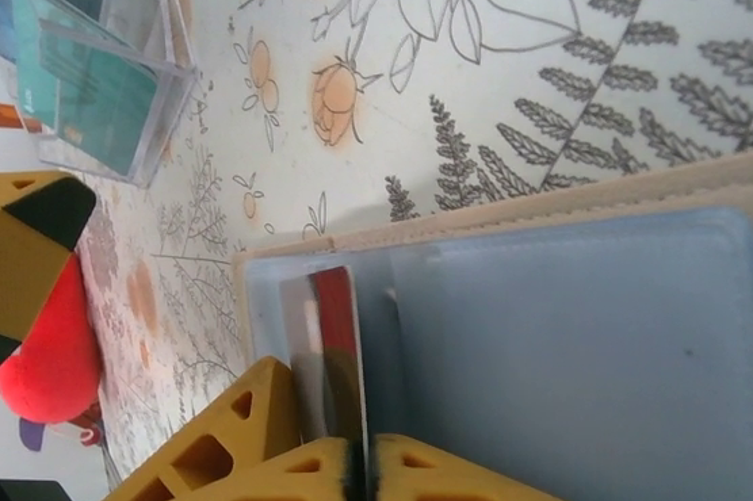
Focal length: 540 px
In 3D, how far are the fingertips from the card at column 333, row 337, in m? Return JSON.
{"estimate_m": 0.023}
